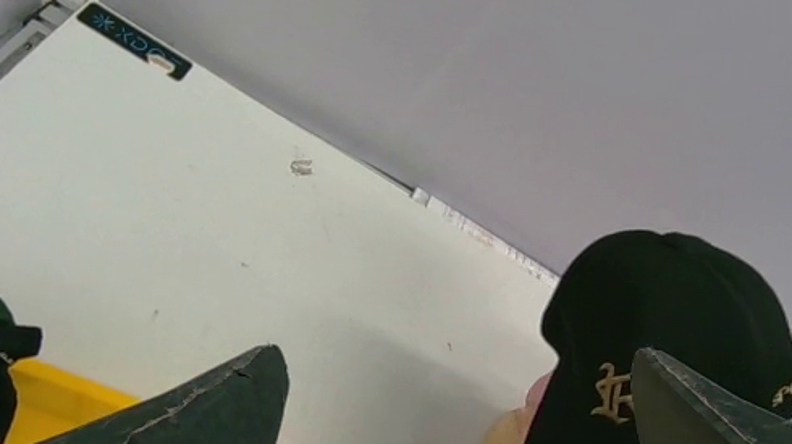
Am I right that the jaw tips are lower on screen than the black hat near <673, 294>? Yes
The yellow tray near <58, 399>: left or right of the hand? Left
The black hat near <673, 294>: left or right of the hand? Right
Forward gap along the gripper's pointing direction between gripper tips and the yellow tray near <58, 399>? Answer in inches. Roughly 5.9 in
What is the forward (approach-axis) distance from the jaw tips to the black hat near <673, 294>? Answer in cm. Roughly 17.4 cm
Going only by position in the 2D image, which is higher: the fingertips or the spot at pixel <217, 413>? The fingertips
